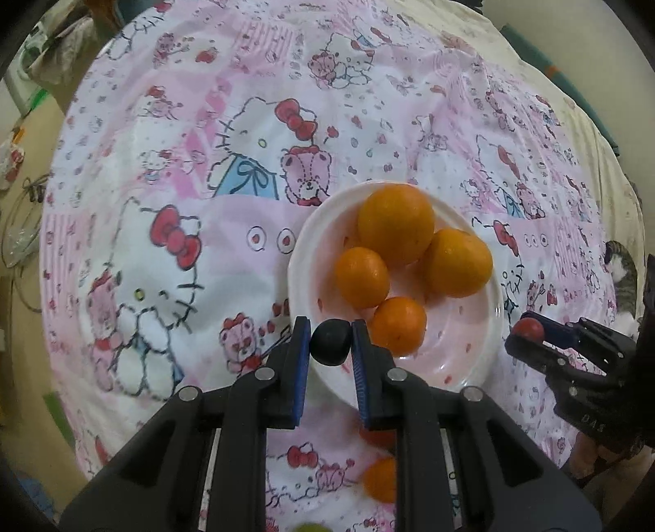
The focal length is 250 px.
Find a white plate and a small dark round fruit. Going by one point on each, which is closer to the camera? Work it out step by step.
White plate: at (300, 254), depth ~ 16.9 cm
Small dark round fruit: at (331, 342), depth ~ 10.5 cm
Comparison: 10.5 < 16.9
Answer: small dark round fruit
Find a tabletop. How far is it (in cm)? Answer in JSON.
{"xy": [134, 135], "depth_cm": 15.2}
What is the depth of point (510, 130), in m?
0.314
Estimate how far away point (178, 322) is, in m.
0.140
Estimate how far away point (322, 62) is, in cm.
26.5
